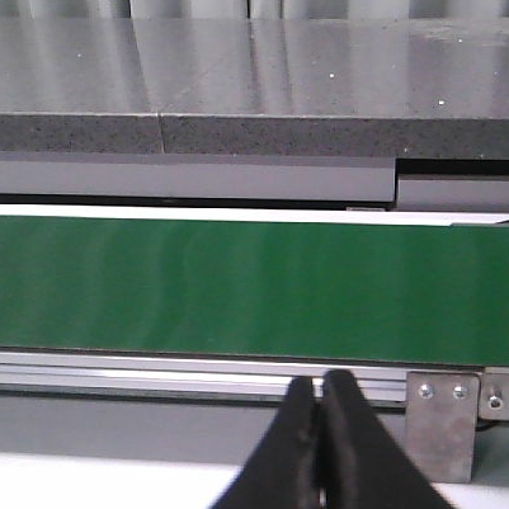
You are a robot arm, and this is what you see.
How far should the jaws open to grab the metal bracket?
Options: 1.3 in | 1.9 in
1.3 in
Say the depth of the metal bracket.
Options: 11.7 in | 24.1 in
11.7 in
